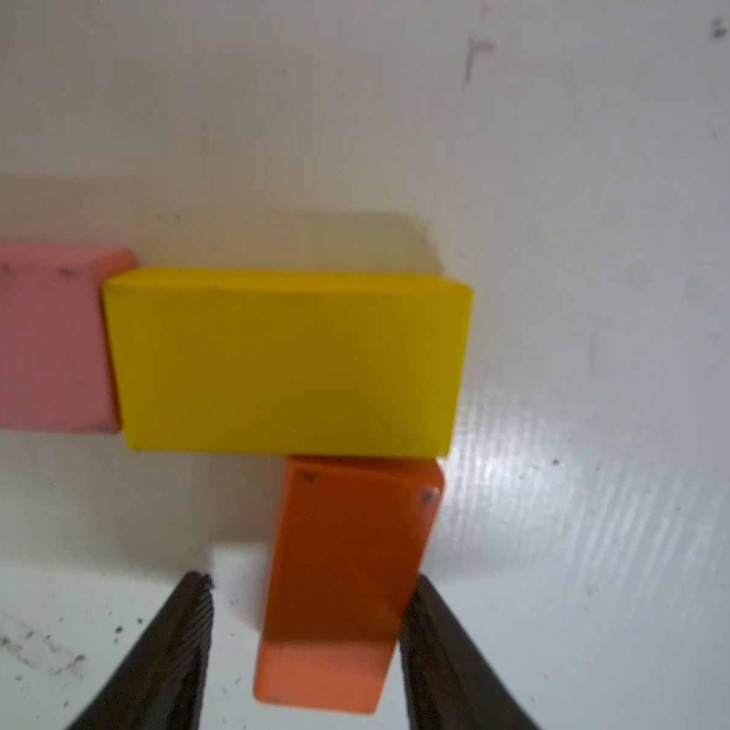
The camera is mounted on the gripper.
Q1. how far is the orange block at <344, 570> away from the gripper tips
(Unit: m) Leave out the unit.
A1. 0.021

